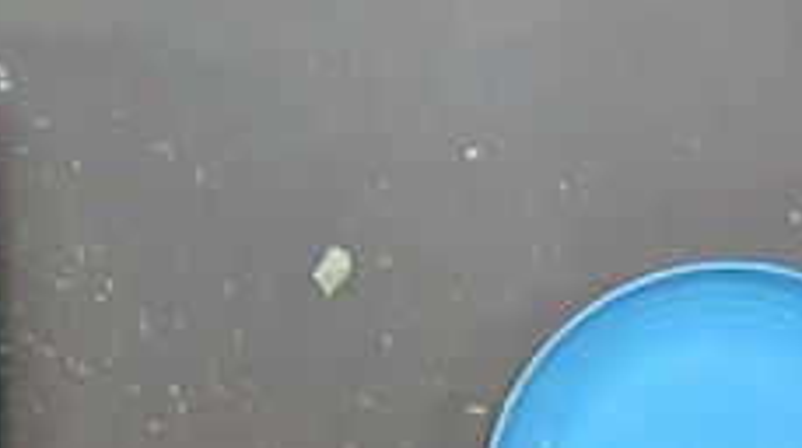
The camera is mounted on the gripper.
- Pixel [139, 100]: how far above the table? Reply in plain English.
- It's 0.000 metres up.
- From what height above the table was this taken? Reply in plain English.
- It's 0.571 metres up.
